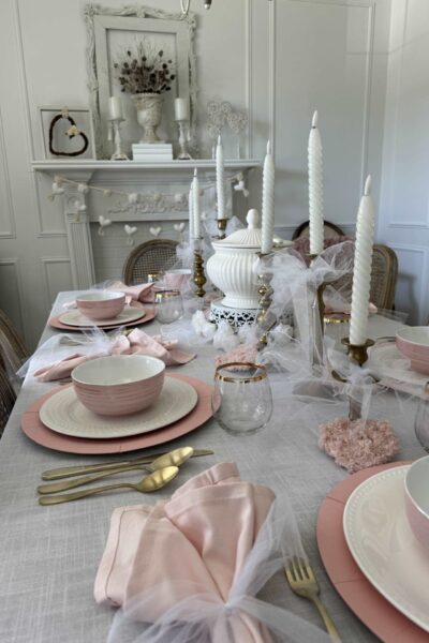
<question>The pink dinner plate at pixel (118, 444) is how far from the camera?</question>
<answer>About 907 millimeters</answer>
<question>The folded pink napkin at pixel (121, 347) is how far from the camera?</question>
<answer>About 1299 millimeters</answer>
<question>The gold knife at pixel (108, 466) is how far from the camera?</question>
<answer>About 859 millimeters</answer>
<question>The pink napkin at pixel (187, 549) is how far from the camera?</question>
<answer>About 641 millimeters</answer>
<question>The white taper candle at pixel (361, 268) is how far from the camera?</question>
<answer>About 852 millimeters</answer>
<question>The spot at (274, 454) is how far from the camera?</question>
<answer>About 882 millimeters</answer>
